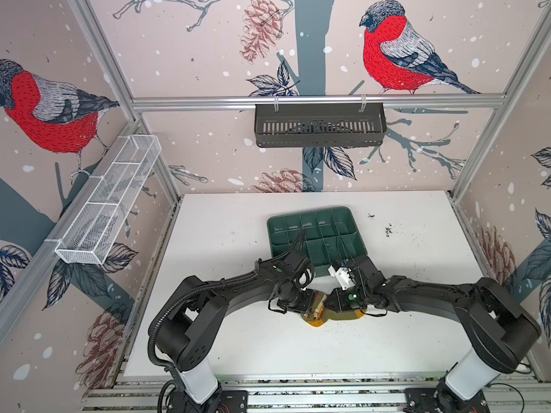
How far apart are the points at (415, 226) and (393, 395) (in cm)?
59.7
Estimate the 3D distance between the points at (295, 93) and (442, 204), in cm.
73.5
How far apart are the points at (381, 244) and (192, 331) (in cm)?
77.3
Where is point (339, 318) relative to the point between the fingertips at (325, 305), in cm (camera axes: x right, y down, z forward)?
4.1, 3.8, -0.8
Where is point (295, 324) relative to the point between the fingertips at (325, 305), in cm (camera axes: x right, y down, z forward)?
-9.1, 5.4, -0.6
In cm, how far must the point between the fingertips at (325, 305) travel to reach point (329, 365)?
16.2
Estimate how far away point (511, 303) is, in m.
0.490
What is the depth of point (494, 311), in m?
0.524
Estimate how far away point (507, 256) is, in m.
0.964
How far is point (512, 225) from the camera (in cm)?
93.3
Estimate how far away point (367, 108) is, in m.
0.925
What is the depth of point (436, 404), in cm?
73.2
